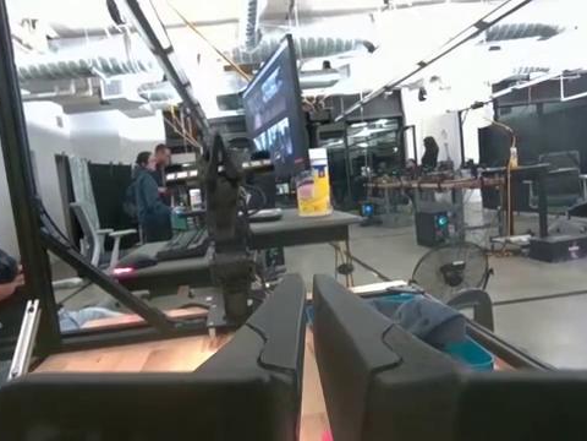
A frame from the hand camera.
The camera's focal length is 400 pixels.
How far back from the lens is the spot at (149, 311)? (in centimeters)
Approximately 75.0 cm.
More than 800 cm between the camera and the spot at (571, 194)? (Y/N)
N.
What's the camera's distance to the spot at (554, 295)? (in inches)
Approximately 114.1 in.
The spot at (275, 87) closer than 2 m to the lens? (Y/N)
Y.
